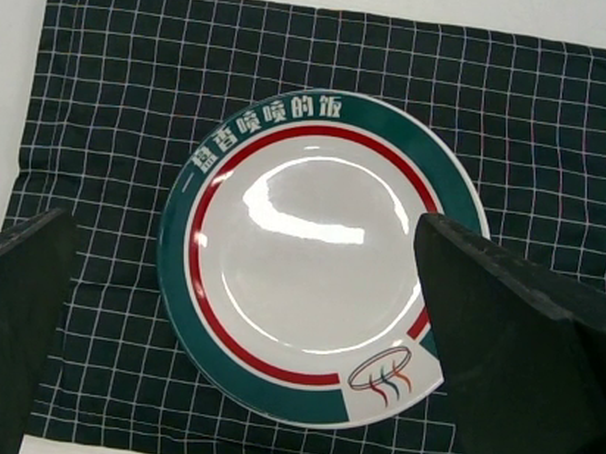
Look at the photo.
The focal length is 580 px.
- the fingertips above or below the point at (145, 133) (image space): Below.
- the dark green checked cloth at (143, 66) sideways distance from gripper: Left: 0.08 meters.
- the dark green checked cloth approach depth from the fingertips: 0.21 meters.
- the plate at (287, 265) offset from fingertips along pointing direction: 0.09 meters.
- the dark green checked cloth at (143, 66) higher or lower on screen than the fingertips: Higher.
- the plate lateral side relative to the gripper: Right.
